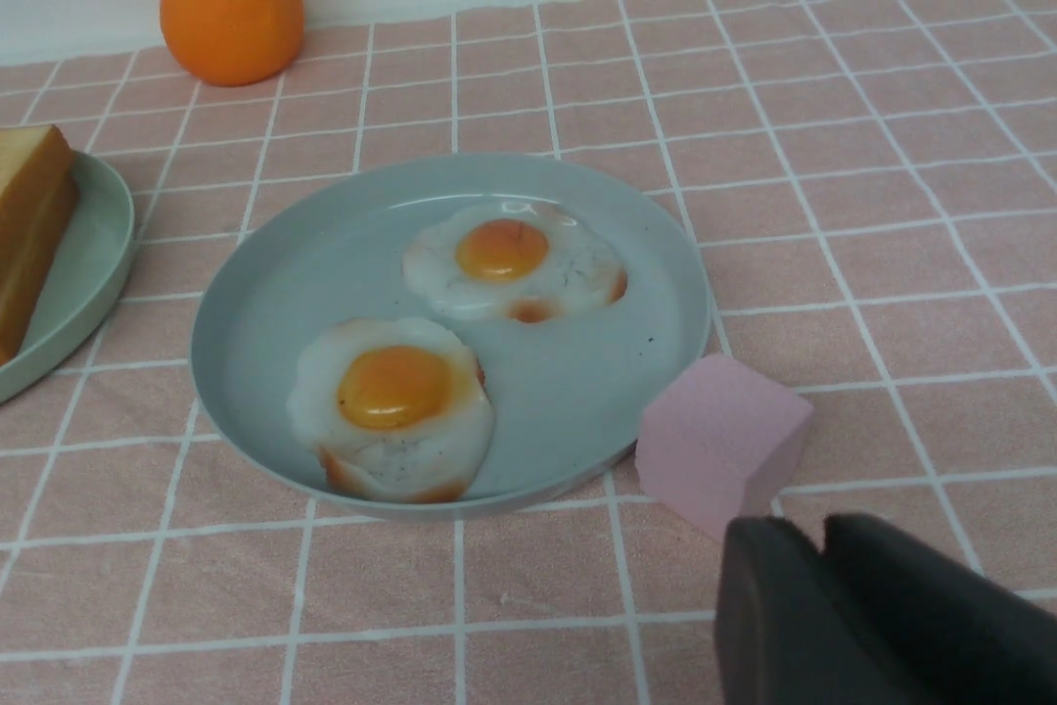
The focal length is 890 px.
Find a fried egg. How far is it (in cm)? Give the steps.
Location: (389, 407)
Edges: (287, 410), (492, 410)
Span in pixels = 492 - 287 = 205 px
True span: about 7.1 cm
Distance = focal length * true span / span in pixels = 890 * 7.1 / 205 = 30.8 cm
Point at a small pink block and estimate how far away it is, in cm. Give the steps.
Location: (724, 424)
Edges: (674, 510), (762, 376)
Span in pixels = sqrt((762 - 674)^2 + (510 - 376)^2) = 160 px
True span: about 4.6 cm
Distance = focal length * true span / span in pixels = 890 * 4.6 / 160 = 25.6 cm
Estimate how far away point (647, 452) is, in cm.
25.8
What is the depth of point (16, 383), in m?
0.329
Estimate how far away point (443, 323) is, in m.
0.335
